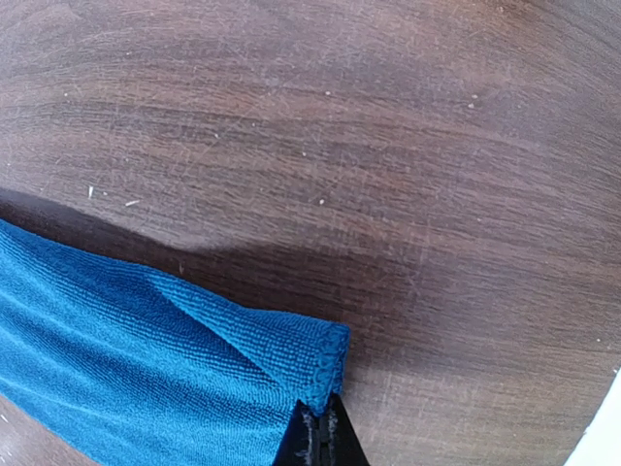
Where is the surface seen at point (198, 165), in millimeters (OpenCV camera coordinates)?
(-41, -23, 108)

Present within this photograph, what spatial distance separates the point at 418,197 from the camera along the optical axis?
10.2 cm

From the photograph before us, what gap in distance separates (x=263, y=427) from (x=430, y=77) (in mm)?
135

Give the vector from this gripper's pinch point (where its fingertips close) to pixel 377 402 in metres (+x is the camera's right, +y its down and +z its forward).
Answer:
(0.022, 0.011, 0.020)

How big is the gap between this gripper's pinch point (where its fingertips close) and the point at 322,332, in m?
0.025

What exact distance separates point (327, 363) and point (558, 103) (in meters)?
0.121

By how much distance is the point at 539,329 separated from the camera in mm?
103

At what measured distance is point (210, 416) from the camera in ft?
0.350

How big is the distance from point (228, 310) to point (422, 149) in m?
0.081

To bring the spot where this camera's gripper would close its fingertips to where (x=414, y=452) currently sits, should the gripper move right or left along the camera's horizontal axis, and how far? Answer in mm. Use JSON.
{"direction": "right", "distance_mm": 41}

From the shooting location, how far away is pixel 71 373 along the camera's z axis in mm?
115

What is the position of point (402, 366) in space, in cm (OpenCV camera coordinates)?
(3.1, 4.9, 11.0)

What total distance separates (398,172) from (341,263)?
3.5 cm

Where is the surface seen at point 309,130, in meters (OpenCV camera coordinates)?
(-0.002, -0.032, 0.103)

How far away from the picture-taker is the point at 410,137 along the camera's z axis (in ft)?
0.329

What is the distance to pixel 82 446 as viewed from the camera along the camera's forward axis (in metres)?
0.131

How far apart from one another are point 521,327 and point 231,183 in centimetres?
11.8

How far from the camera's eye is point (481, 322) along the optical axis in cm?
10.5

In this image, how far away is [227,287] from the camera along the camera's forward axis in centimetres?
11.2

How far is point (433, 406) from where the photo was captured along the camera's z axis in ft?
0.362

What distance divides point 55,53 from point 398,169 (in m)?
0.167

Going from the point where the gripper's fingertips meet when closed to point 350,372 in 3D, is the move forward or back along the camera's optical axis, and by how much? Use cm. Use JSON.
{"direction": "forward", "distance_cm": 1.9}
